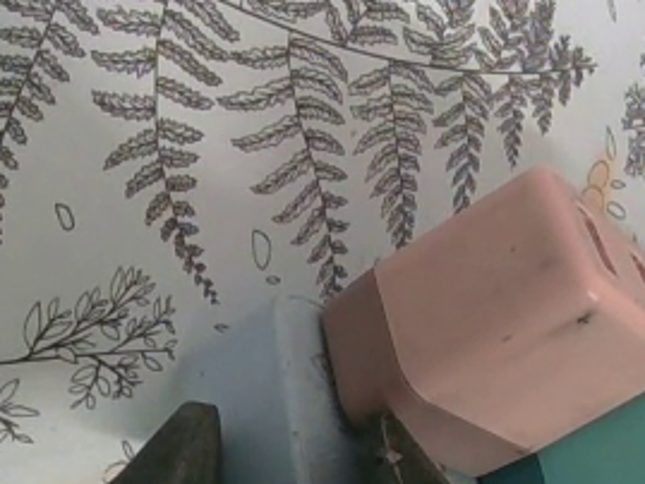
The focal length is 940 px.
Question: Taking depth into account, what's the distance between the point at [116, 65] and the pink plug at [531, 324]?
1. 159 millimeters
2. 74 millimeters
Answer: 2

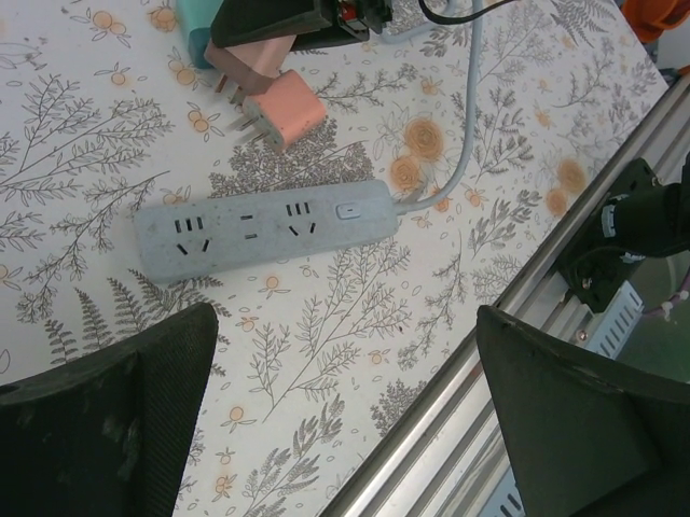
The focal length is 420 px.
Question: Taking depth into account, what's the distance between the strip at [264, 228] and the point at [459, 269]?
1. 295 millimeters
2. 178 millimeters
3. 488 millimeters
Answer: 2

